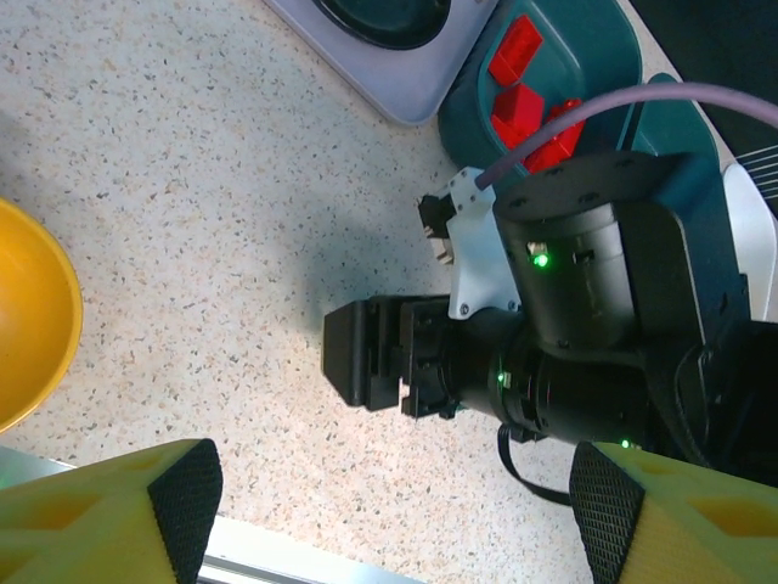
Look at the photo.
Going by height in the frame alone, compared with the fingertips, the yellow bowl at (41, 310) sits higher.
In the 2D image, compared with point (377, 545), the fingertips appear higher.
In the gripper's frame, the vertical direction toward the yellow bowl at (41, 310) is down.
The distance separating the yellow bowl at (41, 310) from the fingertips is 21 centimeters.
